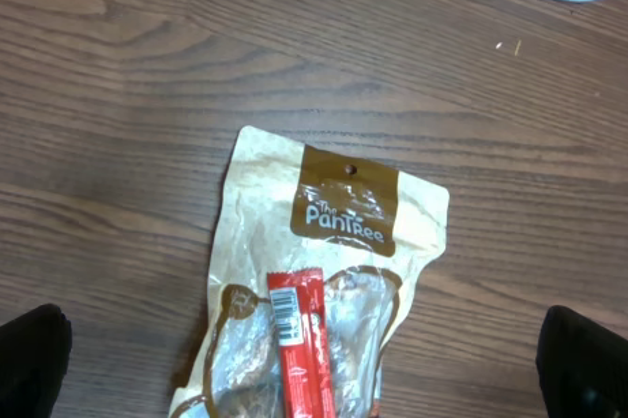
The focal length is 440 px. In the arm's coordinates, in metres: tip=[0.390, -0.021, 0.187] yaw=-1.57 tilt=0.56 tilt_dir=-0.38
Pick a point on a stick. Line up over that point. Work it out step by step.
Stick: pixel (300, 350)
Going straight down, the gripper lands at: (229, 247)
Offset right in the picture ≈ 0.041 m
Offset up in the picture ≈ -0.060 m
Picture right, in the arm's axes = (cos(yaw), sin(yaw)) = (cos(-1.57), sin(-1.57)) = (0.001, -1.000)
Picture up, in the arm's axes = (-sin(yaw), cos(yaw)) = (1.000, 0.001)
Move = offset right × picture right + offset up × picture up = 0.041 × (0.001, -1.000) + (-0.060) × (1.000, 0.001) = (-0.060, -0.041) m
Target = tip + move = (0.390, -0.021) + (-0.060, -0.041) = (0.330, -0.062) m
Length of the move = √((-0.060)² + (-0.041)²) = 0.073 m
Lined up to begin with (within 0.02 m)? 0.073 ≥ 0.02, so no
